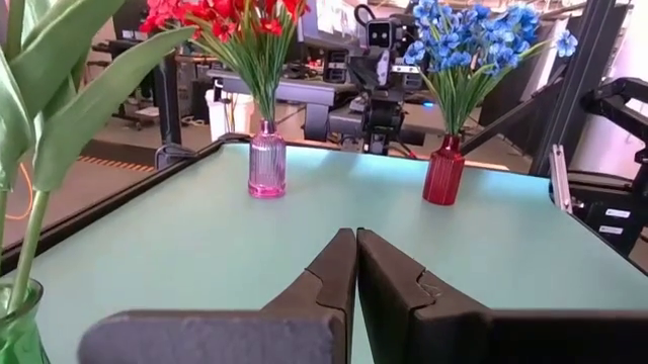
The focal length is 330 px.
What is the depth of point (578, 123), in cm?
66.8
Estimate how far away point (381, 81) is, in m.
0.529
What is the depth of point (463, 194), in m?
0.637
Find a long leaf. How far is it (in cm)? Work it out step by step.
Position in the image: (77, 121)
Edges: (34, 175), (158, 34)
Span in the image = √((158 - 34)² + (175 - 34)²) = 188 px
Real span ≈ 8.3 cm
Distance = focal length · real span / span in the image = 330 · 8.3 / 188 = 14.6 cm
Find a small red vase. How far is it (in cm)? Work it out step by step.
Position in the image: (443, 168)
Edges: (437, 203), (453, 135)
Span in the image = √((453 - 437)² + (203 - 135)²) = 70 px
Real span ≈ 12.3 cm
Distance = focal length · real span / span in the image = 330 · 12.3 / 70 = 58.0 cm
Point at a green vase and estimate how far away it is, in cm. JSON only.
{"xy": [21, 345], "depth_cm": 13.6}
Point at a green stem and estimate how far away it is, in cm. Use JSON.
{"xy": [32, 236], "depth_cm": 13.5}
